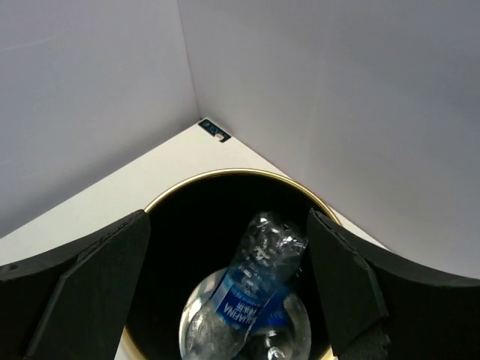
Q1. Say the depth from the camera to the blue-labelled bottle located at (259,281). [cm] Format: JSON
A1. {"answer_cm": 35.9}

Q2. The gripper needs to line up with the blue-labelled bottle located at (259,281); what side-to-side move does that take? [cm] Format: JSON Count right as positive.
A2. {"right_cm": 2.9}

